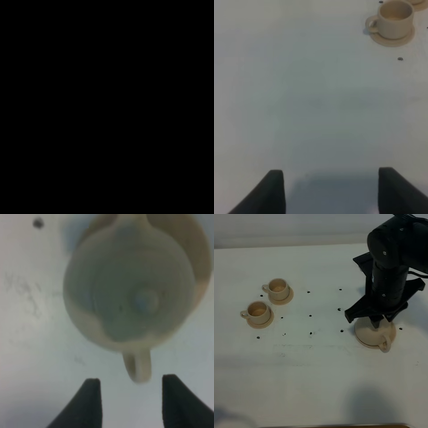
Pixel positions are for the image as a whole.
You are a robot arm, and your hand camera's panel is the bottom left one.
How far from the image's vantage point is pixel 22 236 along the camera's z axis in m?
0.208

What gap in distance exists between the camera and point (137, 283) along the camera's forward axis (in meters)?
0.161

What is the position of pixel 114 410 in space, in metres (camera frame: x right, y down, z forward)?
(0.007, 0.089, 0.269)

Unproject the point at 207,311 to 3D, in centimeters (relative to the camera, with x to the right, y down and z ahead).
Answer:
(9.0, -0.9, 24.0)

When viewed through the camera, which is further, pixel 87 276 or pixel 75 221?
pixel 75 221

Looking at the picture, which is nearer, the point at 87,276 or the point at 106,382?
the point at 87,276

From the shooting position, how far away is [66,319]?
232 millimetres

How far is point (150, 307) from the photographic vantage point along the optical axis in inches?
6.41

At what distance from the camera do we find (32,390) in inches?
4.20

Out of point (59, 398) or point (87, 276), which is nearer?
point (87, 276)

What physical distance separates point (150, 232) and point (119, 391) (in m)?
0.157

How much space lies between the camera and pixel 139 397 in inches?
10.48

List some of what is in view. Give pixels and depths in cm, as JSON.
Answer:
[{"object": "loop handle", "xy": [138, 365], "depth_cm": 18.6}, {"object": "teapot", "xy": [130, 289], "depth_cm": 16.2}]

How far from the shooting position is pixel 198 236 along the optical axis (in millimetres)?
211

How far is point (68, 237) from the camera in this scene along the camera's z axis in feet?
0.690

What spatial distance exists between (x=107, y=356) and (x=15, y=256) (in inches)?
4.47

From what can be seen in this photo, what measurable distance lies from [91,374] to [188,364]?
9.2 cm

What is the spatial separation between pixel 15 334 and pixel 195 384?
0.175m
